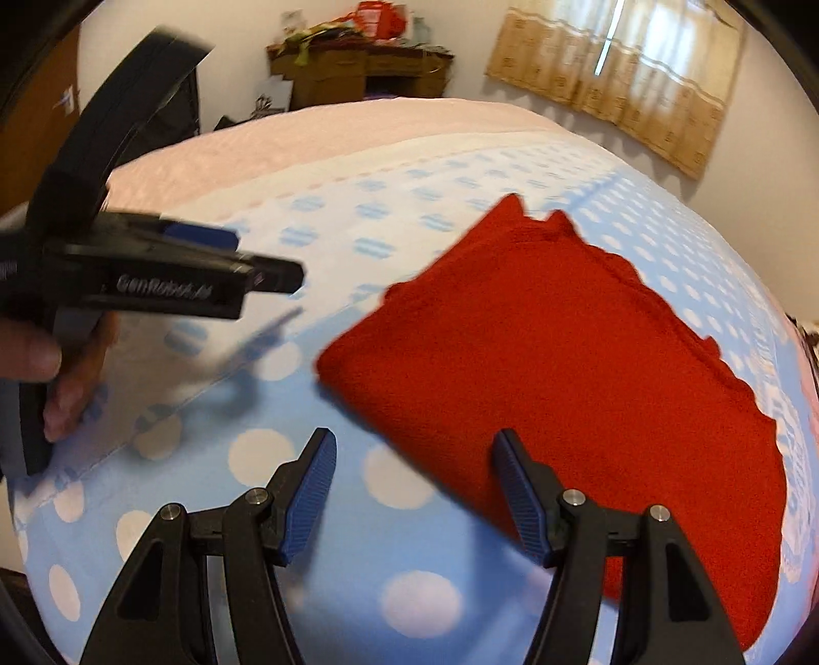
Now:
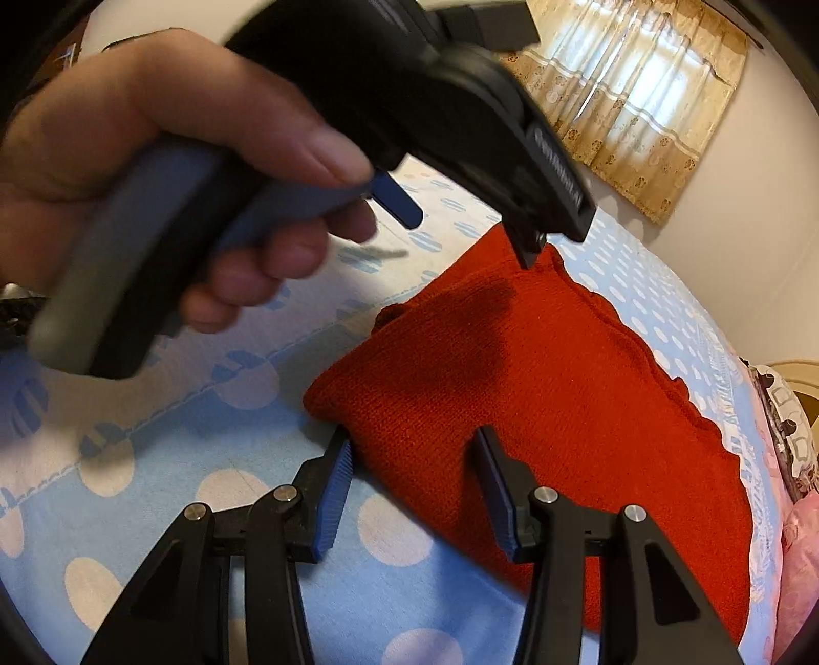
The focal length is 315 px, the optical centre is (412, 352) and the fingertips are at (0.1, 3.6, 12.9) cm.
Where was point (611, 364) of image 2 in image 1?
[633, 329]
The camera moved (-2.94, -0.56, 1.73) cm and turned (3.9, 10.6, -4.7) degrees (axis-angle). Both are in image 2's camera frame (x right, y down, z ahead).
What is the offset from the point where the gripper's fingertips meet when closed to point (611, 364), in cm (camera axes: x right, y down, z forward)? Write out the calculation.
In image 1: (633, 329)
Lens distortion: significant, but it mostly cancels in the depth
Without the rotation = (633, 329) rotated by (-3.9, -10.6, 4.7) degrees = (555, 366)
Disparity in x = 555 - 611 = -56 px
Pixels from centre = 555 - 412 = 143 px
Depth = (focal length × move right - pixels from centre × move ahead) / disparity = (315 × (-2.94) - 143 × 1.73) / (-56) = (-926.1 - 247.39) / (-56) = -1173.49 / (-56) = 21.0 cm
Right of the camera ≈ 15.5 cm
Down from the camera ≈ 1.0 cm
Offset = (right, down, depth) - fingertips = (15.5, 1.0, 21.0) - (0.1, 3.6, 12.9) = (15.4, -2.6, 8.1) cm
Is that point where the fingertips would close? no
